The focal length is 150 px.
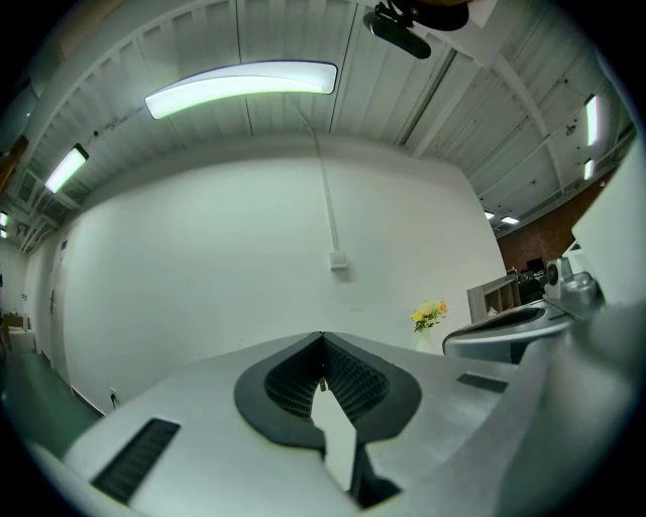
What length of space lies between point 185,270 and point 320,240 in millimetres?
809

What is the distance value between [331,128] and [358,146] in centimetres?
32.8

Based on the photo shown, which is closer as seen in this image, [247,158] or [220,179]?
[220,179]

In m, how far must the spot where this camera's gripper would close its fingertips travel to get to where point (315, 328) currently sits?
0.679

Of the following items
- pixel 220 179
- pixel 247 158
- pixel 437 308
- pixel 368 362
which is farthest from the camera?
pixel 247 158

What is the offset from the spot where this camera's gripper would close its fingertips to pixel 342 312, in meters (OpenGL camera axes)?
(0.090, -0.227, -0.652)

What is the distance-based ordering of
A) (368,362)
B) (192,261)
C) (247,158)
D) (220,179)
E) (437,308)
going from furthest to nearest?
(247,158), (220,179), (192,261), (437,308), (368,362)

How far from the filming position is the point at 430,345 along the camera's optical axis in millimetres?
550

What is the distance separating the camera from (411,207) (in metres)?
1.075

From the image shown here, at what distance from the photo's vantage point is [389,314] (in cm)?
79.6

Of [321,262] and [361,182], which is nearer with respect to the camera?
[321,262]

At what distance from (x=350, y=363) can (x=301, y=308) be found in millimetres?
705

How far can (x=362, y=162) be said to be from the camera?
115.1 centimetres

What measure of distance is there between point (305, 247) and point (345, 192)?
50.5 centimetres

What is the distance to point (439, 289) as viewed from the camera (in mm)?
905

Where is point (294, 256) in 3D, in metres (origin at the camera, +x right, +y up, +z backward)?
(-0.160, 0.009, -0.812)

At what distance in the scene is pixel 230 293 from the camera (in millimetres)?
706

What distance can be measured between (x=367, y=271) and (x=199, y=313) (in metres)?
0.955

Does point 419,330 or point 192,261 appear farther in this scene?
point 192,261

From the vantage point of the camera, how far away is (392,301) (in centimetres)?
82.2

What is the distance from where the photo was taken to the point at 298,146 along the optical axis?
3.619 feet

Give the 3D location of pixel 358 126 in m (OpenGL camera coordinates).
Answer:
(0.344, 1.301, -1.206)

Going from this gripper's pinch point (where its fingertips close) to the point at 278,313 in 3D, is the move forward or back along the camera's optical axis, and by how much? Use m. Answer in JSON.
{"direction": "forward", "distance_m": 0.605}

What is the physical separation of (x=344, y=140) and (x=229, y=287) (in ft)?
5.000

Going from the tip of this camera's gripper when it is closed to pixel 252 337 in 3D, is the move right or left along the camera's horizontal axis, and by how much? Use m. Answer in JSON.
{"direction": "left", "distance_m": 0.356}

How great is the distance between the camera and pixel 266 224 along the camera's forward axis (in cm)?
84.7

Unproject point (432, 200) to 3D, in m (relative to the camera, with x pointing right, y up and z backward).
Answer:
(0.983, 0.528, -1.161)
